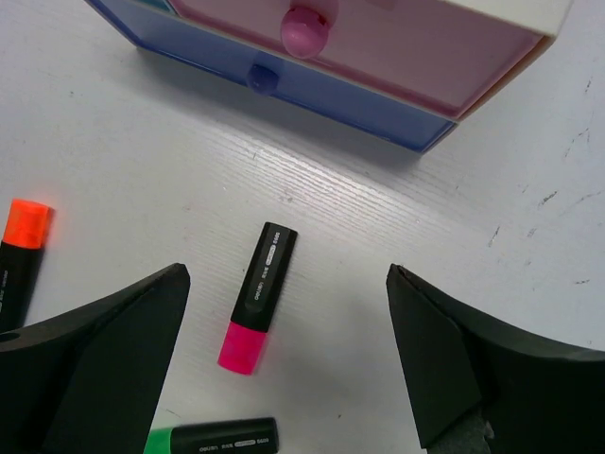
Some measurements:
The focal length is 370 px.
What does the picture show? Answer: Three black highlighters with pink, orange and green ends lie on a scuffed white surface between two dark gripper fingers, near a small pink and blue drawer unit.
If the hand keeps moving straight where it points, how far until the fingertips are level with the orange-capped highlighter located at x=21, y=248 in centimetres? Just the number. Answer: 7.7
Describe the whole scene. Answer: A scuffed, whitish surface holds three black highlighters: one with a pink end near the middle, one with an orange end at the left, and one with a green end at the bottom. At the top is part of what looks like a small drawer unit, with pink and blue fronts and round knobs. Two dark gripper fingers reach in from the lower left and lower right.
